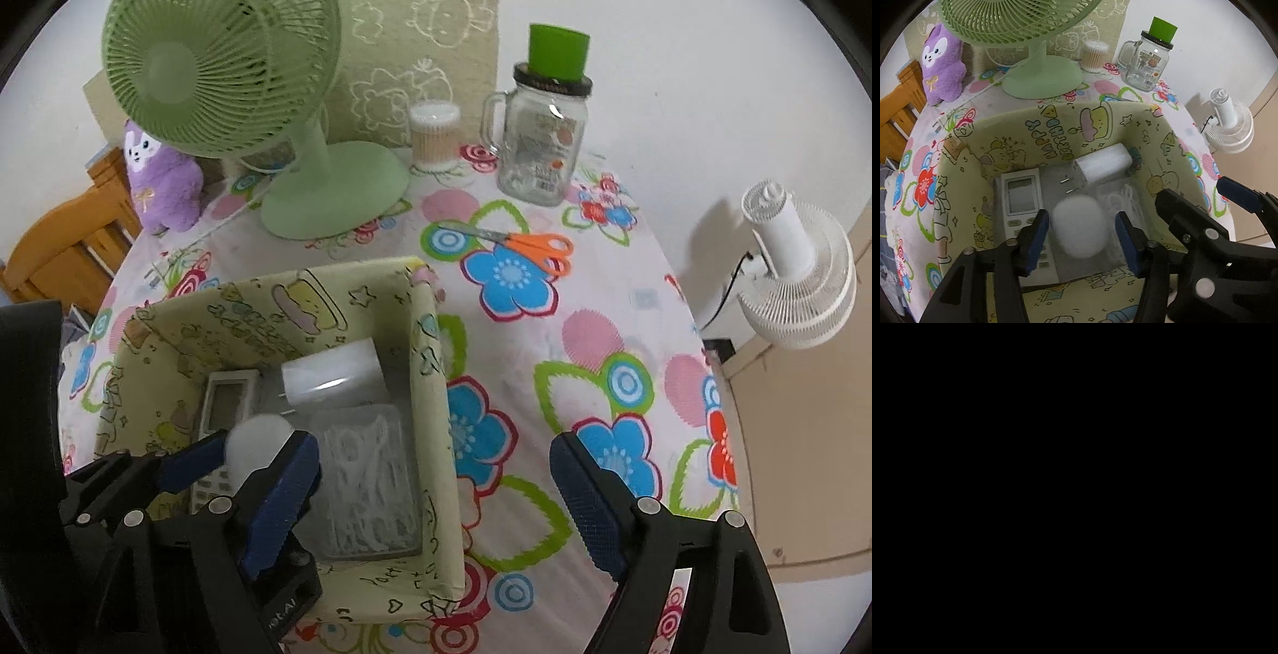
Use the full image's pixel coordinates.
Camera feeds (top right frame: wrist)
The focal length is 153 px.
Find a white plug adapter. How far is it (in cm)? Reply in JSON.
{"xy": [1101, 165], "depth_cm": 14.1}
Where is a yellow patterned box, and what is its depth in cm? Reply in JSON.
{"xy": [961, 198], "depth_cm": 9.1}
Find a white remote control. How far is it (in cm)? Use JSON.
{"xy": [1020, 196], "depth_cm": 14.6}
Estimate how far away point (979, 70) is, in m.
0.271
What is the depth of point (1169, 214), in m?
0.075
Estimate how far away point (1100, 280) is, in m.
0.108
